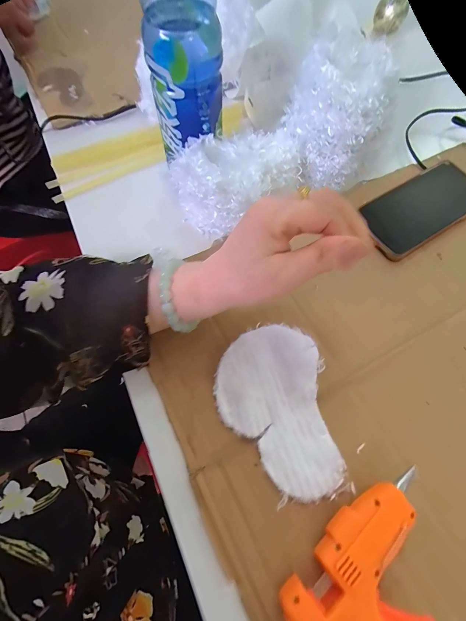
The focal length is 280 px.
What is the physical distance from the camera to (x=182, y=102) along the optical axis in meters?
0.278

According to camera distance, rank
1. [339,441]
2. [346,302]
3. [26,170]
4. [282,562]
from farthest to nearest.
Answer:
[26,170], [346,302], [339,441], [282,562]

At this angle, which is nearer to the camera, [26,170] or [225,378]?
[225,378]

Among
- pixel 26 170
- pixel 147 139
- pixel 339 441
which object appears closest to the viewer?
pixel 339 441

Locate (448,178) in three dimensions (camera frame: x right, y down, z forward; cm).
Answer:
(27.2, -16.6, 35.6)

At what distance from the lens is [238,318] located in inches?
10.92

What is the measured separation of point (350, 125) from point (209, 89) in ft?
0.509

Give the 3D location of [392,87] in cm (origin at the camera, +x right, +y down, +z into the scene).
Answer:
(19.3, -26.9, 34.1)

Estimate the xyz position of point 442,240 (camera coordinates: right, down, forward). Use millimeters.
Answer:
(245, -82, 330)

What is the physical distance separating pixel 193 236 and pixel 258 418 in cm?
22.8

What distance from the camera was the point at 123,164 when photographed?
15.40 inches

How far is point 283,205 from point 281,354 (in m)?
0.134

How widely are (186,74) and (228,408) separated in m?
0.296

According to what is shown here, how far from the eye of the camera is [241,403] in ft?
0.796

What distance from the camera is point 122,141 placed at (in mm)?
380

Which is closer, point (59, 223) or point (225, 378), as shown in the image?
point (225, 378)

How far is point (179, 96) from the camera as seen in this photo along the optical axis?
27.4 cm

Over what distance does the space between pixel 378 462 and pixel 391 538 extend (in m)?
0.053

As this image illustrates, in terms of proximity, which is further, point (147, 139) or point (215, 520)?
point (147, 139)

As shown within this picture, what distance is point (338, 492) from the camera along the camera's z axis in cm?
22.5

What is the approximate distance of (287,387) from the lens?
0.817 ft

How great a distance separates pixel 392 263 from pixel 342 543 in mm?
267

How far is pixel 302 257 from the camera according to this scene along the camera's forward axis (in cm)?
18.0
